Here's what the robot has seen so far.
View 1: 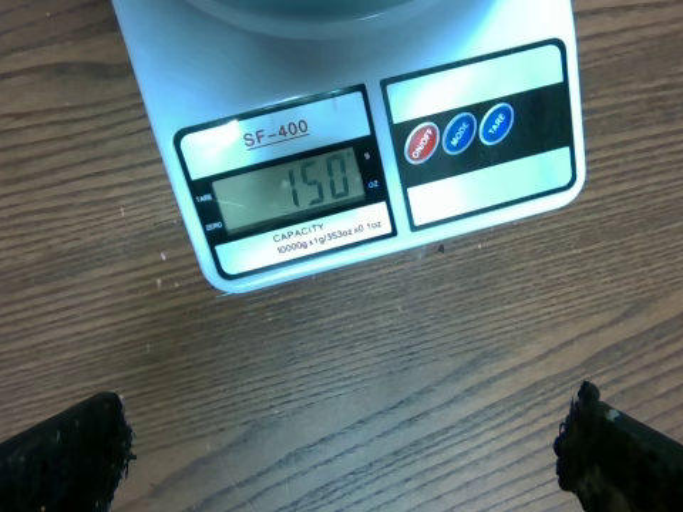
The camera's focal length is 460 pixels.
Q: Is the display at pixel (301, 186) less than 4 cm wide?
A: yes
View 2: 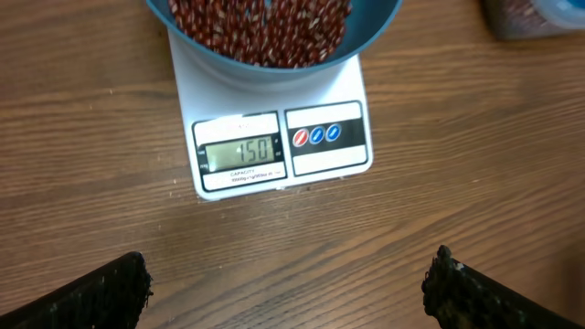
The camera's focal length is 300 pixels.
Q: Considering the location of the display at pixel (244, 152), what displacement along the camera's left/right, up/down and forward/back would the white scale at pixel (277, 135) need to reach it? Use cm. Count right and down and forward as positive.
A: [-2.6, 1.4, -0.5]
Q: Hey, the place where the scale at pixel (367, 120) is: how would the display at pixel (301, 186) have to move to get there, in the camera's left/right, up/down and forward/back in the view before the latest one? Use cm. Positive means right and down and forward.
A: [2.4, -2.3, -0.4]
